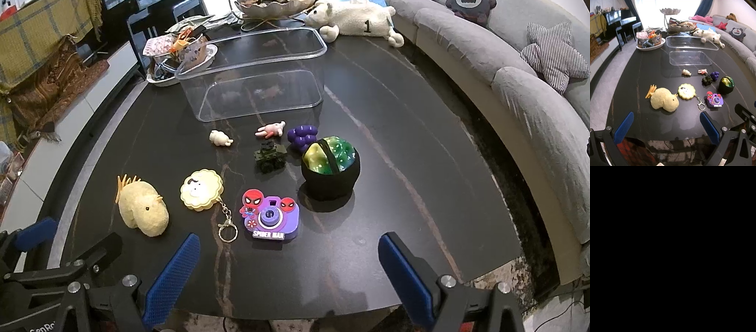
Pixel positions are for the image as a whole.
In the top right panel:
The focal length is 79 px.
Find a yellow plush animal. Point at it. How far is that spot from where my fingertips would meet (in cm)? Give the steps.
Where the fingertips would meet: at (666, 109), depth ~ 13.1 cm
Yellow plush animal: at (664, 100), depth ~ 20.1 cm
Forward = object depth - fingertip depth = 20.1 - 13.1 = 7.0 cm
Right of the fingertips ~ -0.5 cm
Down from the fingertips ~ -0.6 cm
Straight-line distance = sqrt(forward**2 + right**2 + down**2) = sqrt(7.0**2 + (-0.5)**2 + (-0.6)**2) = 7.0 cm
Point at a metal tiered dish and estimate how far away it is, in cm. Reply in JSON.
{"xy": [681, 24], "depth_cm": 52.3}
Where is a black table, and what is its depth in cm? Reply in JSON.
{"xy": [643, 66], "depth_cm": 35.7}
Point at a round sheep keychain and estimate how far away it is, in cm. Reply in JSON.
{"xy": [686, 91], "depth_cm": 24.5}
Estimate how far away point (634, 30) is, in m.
2.04
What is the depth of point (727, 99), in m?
0.23
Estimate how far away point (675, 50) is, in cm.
27.7
